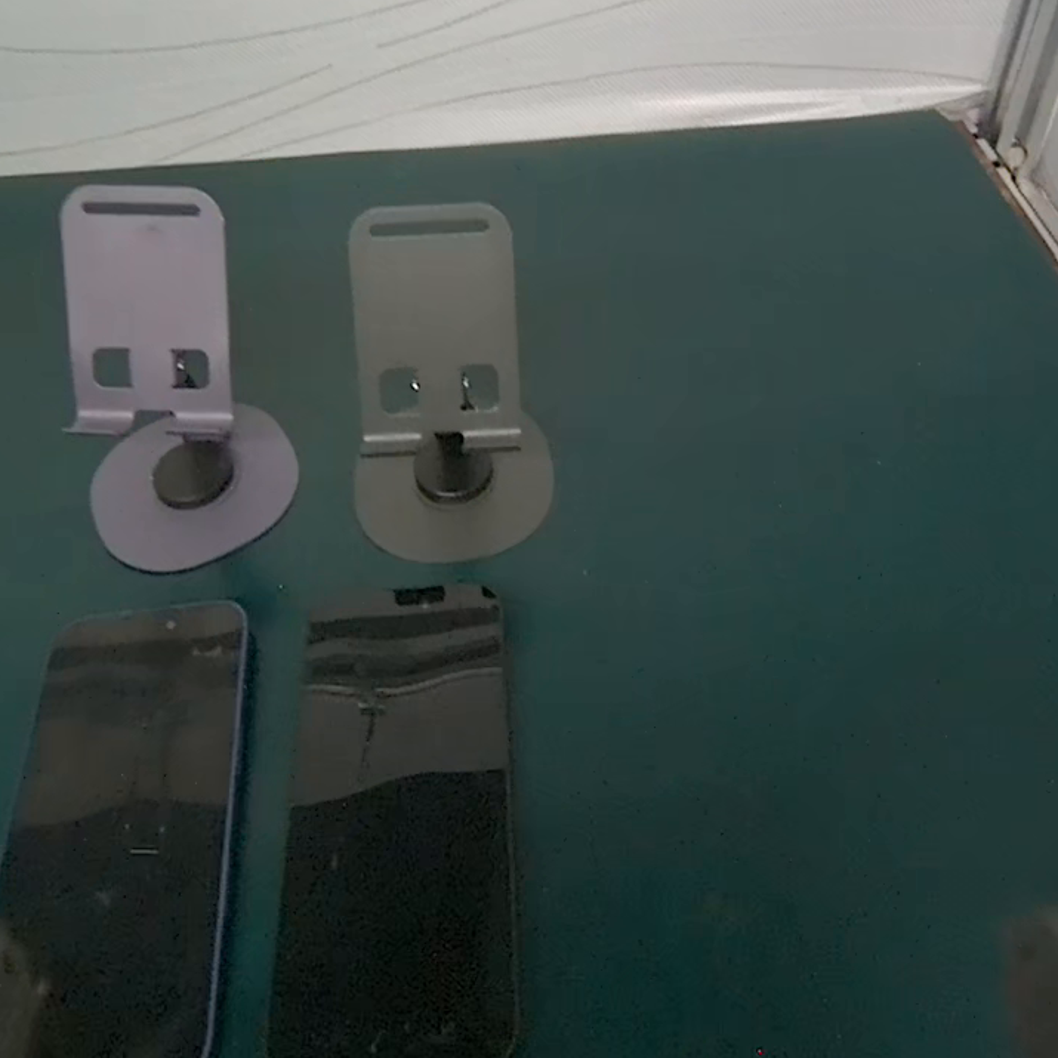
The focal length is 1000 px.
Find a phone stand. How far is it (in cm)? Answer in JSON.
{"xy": [194, 483], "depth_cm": 41.2}
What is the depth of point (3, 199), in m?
0.555
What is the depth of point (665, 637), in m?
0.360
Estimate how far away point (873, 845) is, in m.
0.310
